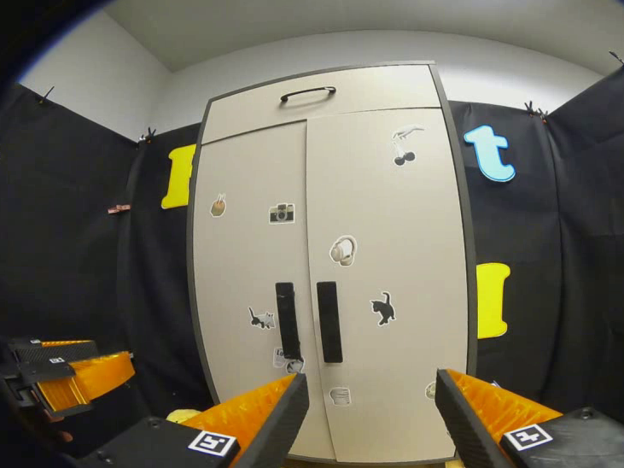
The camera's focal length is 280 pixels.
**Question:** Determine whether the spot at <318, 450> is located at a distance greater than 30 inches from the camera.
**Answer:** No.

**Question:** quick q: the spot at <269, 108> farther from cam than the spot at <393, 400>?
**Answer:** Yes.

**Question:** Which sits in front relative to the camera, the spot at <364, 391> or the spot at <323, 69>?
**Answer:** spot at <364, 391>

**Question:** If I'm looking through this camera, how far away is the spot at <447, 296>? [inches] Roughly is fine. Number only.
**Answer:** 15

**Question:** Please determine how far apart the spot at <269, 108> and the spot at <447, 296> are. [inches] Roughly is fine. Number only.
**Answer:** 21

